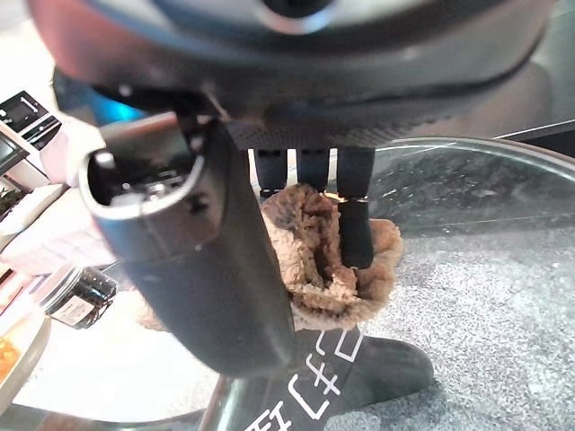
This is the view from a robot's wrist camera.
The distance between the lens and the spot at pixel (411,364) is 126mm.
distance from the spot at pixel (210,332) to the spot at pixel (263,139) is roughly 53mm
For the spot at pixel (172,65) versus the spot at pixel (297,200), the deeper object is the spot at pixel (297,200).
